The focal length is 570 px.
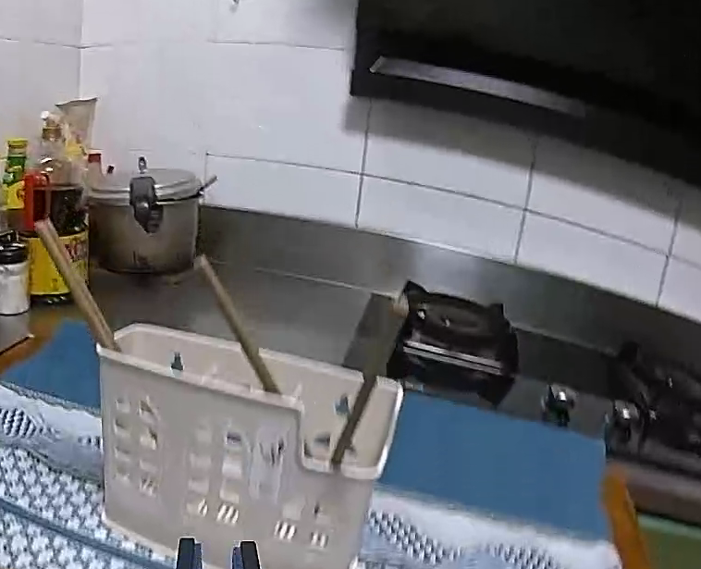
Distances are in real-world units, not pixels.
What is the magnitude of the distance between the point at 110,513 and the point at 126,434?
77 millimetres

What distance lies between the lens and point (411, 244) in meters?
1.130

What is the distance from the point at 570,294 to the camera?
109.5 cm

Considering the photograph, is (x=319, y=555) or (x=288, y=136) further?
(x=288, y=136)

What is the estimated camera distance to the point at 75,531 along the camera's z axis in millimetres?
354

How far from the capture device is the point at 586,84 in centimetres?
94.8

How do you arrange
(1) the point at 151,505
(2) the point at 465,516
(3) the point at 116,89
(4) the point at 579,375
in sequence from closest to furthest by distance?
(1) the point at 151,505 < (2) the point at 465,516 < (4) the point at 579,375 < (3) the point at 116,89

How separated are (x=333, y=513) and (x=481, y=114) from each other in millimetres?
863

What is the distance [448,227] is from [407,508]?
2.454ft

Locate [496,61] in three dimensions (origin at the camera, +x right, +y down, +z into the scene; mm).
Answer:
(283, -415, 976)

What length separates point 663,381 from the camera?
34.34 inches

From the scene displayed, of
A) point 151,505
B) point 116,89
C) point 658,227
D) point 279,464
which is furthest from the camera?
point 116,89

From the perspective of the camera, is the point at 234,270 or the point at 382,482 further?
the point at 234,270

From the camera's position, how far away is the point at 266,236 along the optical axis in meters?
1.168

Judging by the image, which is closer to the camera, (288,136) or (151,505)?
(151,505)

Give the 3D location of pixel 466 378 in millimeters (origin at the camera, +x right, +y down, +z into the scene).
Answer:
(173, 131, 820)

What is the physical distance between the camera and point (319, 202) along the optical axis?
1160mm

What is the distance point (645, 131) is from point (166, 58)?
3.161ft

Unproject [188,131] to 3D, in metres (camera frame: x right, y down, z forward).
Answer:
(-0.326, -0.336, 1.157)

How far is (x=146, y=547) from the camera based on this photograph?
1.170ft

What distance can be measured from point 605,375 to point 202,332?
2.336 feet

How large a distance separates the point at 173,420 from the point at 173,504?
6.5cm

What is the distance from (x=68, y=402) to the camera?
0.528 meters
